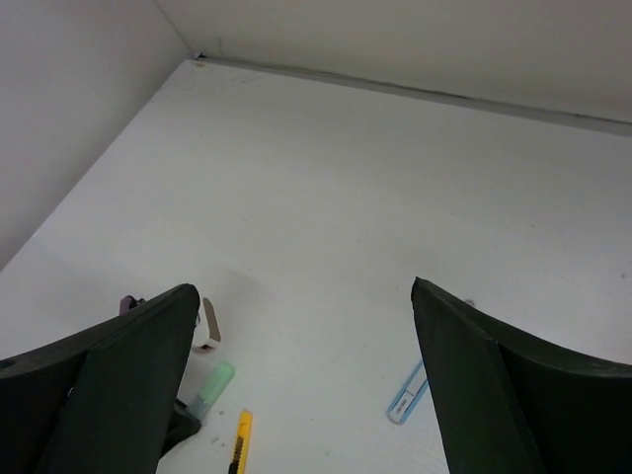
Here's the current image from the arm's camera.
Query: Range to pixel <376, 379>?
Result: approximately 39.7 cm
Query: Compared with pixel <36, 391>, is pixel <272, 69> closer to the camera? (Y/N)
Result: N
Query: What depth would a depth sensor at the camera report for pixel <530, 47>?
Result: approximately 43.6 cm
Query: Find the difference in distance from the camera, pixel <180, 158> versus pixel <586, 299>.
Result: approximately 29.7 cm
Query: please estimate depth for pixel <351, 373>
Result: approximately 40.8 cm
